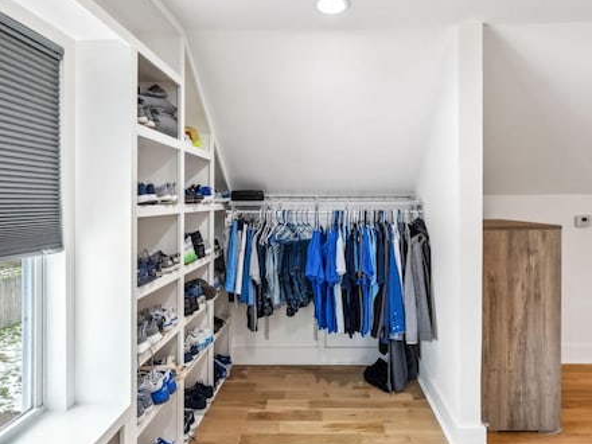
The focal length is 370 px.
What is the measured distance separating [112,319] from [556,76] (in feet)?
9.04

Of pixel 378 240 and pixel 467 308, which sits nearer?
pixel 467 308

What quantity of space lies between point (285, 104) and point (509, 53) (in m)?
1.44

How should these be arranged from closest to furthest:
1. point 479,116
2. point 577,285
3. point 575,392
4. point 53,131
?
point 53,131 → point 479,116 → point 575,392 → point 577,285

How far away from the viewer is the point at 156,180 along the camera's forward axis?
2.04 m

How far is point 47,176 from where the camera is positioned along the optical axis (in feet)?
4.88

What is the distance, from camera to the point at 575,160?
2674 millimetres

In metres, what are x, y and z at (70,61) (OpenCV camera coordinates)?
(-0.87, -0.63, 1.55)

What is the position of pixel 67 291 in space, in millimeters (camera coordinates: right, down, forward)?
(-887, 272, 1574)

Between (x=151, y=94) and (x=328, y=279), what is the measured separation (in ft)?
5.36

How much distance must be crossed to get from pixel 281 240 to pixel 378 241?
2.43ft

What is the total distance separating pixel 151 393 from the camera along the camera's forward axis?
174 cm

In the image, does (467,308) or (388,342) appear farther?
(388,342)

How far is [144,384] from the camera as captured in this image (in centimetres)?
175

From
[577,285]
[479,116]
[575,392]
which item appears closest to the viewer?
[479,116]

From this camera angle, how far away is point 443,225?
7.46 ft

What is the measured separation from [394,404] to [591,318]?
197 cm

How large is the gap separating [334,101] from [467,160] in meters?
0.99

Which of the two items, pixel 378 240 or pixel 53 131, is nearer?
pixel 53 131

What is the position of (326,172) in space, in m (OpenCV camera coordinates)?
(0.26, -0.40, 3.01)

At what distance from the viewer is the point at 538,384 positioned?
2087 mm

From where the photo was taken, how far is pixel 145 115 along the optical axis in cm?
181

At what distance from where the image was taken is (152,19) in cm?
207
